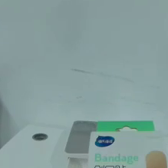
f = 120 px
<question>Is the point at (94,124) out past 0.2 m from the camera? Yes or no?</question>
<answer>Yes</answer>
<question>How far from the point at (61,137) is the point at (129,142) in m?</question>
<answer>0.494</answer>
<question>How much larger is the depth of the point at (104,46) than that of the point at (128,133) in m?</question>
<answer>0.514</answer>
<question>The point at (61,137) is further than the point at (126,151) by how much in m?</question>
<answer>0.437</answer>
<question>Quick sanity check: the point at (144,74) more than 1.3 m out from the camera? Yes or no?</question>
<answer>No</answer>
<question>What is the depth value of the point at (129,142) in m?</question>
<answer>0.083</answer>
